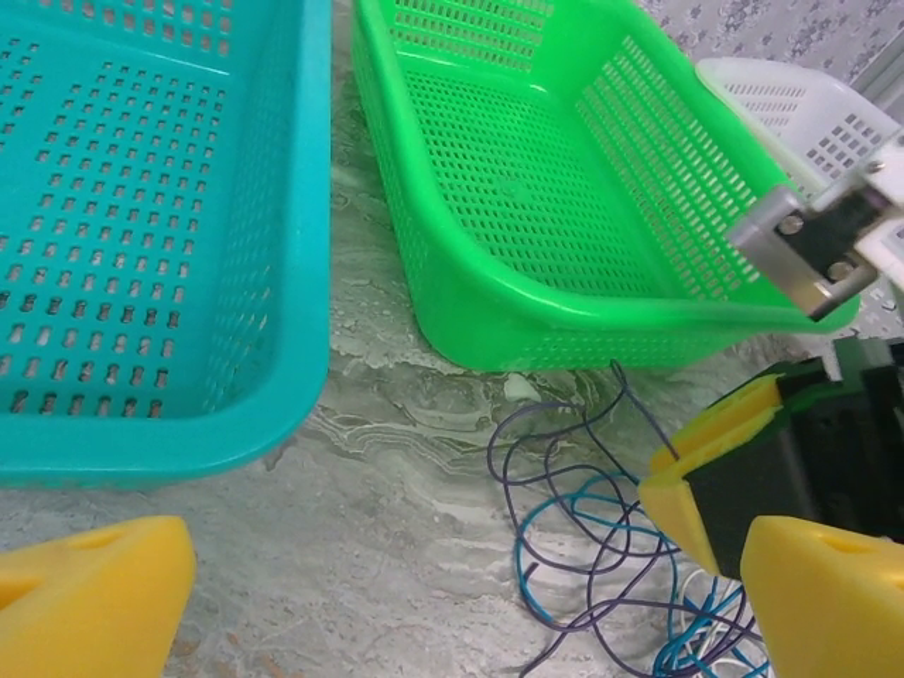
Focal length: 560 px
Tell me the gap between the fingertips and the teal basket at 164,123. Round it. Tell me briefly. Answer: About 13 in.
Quick check: fingertips to the green basket at 569,177, along the approach axis, how far? Round it. Tell me briefly. Answer: That'd be 15 in.
Which way to the green basket at 569,177 from the tool tip, left or right? Tell me briefly. Answer: The answer is right.
